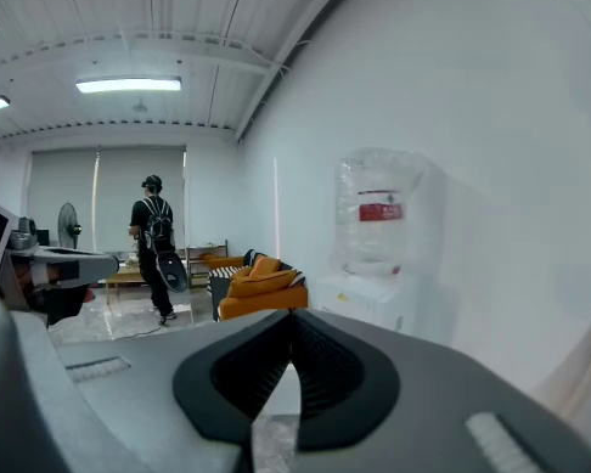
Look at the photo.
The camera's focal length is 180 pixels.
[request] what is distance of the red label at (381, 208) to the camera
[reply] ~62 cm
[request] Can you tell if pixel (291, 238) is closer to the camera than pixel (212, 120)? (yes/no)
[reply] yes
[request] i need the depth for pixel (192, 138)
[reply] ~303 cm
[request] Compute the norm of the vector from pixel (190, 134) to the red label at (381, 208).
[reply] ~387 cm
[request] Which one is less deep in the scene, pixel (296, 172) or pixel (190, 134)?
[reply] pixel (296, 172)
